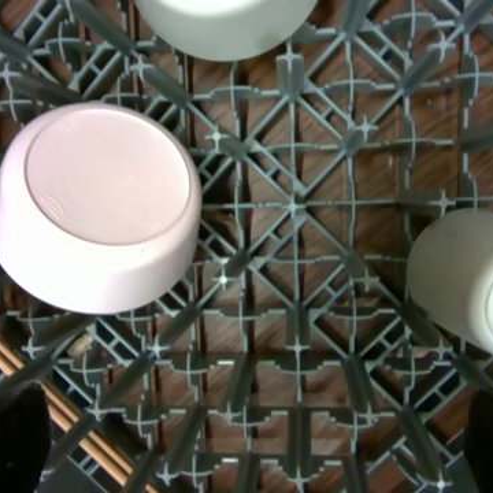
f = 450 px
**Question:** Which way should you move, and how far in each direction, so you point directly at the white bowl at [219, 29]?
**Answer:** left by 21 millimetres, up by 78 millimetres

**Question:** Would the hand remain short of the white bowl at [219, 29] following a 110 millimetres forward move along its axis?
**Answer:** yes

